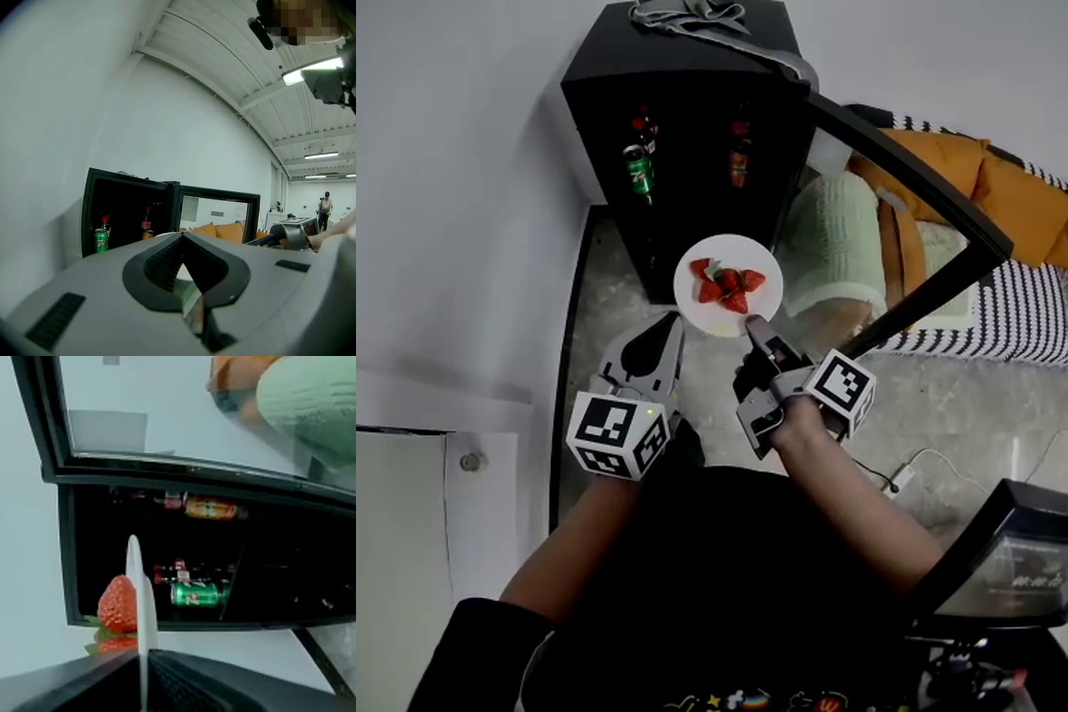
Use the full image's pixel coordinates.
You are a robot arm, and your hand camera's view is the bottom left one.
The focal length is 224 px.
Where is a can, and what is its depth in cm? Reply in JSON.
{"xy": [194, 595], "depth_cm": 55.7}
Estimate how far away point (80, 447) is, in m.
0.319
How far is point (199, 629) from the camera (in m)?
0.541
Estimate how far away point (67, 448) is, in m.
0.311
